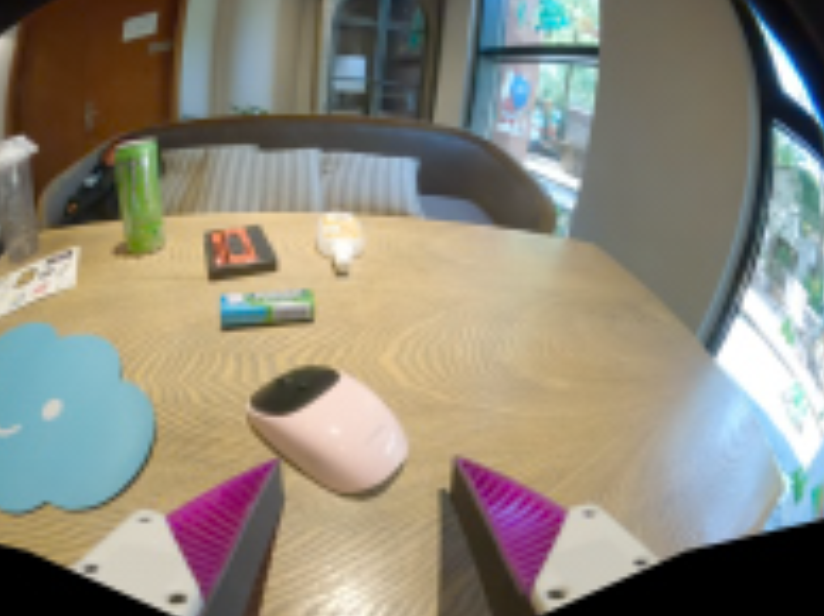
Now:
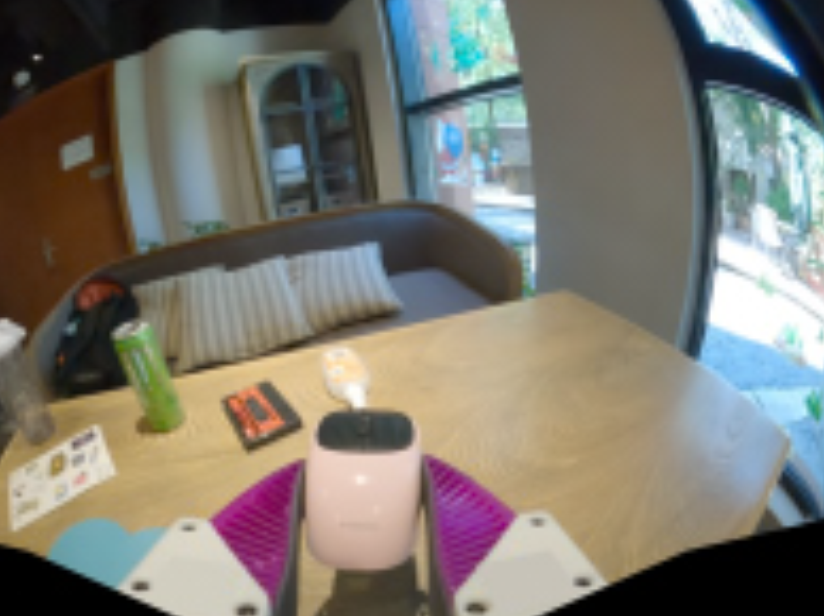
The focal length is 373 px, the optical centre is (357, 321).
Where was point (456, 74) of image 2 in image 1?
[538, 32]
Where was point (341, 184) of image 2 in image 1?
[398, 106]
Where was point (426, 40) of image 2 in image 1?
out of view
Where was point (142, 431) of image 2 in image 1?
[117, 252]
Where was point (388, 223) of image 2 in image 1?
[433, 144]
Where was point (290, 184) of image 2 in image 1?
[347, 92]
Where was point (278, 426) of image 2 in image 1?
[250, 262]
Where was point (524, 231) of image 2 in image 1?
[565, 202]
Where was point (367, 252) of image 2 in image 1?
[404, 165]
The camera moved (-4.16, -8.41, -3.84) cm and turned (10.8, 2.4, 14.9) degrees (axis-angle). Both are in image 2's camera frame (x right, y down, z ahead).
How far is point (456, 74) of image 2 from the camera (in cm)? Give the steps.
Match in image 1: (538, 32)
Lens distortion: too large to triangulate
Depth ≈ 166.8 cm
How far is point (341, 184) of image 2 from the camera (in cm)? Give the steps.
Match in image 1: (398, 106)
Lens distortion: too large to triangulate
Depth ≈ 263.2 cm
